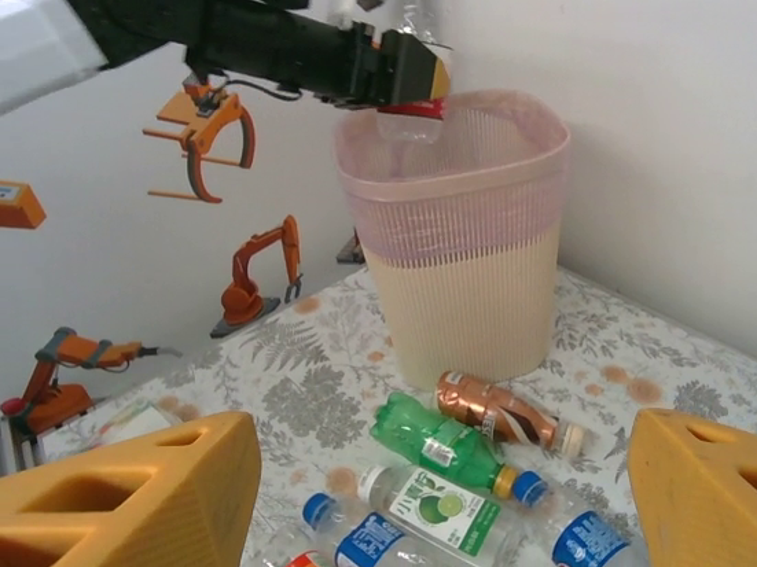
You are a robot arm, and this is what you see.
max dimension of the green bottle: 0.162 m
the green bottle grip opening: 0.052 m
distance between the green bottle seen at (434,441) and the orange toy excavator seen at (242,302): 0.481 m
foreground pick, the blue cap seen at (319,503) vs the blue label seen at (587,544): the blue label
